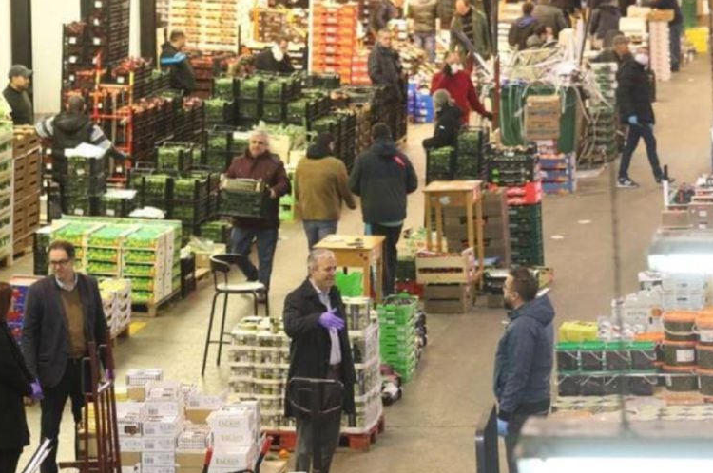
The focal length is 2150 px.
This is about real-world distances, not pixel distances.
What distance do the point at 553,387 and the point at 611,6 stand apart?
1784 cm

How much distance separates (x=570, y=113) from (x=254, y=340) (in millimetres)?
11214

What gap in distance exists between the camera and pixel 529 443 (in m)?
6.32

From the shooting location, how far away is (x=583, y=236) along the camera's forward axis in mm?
22543

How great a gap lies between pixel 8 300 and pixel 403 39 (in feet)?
65.8

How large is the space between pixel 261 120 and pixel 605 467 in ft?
57.4

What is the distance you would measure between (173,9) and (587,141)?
9220mm

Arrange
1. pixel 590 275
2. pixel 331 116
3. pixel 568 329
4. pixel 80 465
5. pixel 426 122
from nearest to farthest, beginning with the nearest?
pixel 80 465 < pixel 568 329 < pixel 590 275 < pixel 331 116 < pixel 426 122

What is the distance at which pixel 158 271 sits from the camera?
18.6m

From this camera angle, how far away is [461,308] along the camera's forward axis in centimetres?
1917

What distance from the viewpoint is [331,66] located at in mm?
30683

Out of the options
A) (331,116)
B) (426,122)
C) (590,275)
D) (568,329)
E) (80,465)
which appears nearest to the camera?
(80,465)

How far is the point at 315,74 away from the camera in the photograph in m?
26.6

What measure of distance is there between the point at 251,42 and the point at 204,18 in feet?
4.25

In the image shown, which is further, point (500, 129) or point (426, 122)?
point (426, 122)

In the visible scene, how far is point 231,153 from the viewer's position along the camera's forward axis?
74.2 ft

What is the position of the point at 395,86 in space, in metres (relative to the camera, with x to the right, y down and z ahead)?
(0.49, -1.86, 26.63)

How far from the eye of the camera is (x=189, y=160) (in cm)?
2151

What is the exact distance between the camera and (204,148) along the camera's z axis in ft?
74.8

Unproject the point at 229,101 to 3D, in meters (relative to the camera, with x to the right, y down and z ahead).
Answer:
(-1.42, -1.52, 24.03)

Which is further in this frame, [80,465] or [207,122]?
[207,122]

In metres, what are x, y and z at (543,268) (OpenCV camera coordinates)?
(1.74, 0.30, 20.02)

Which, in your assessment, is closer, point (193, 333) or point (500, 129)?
point (193, 333)
